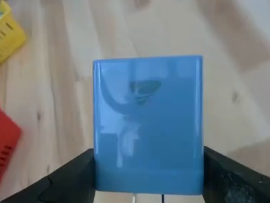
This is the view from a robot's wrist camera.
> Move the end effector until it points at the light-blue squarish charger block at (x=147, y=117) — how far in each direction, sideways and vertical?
left: 3 millimetres; up: 27 millimetres
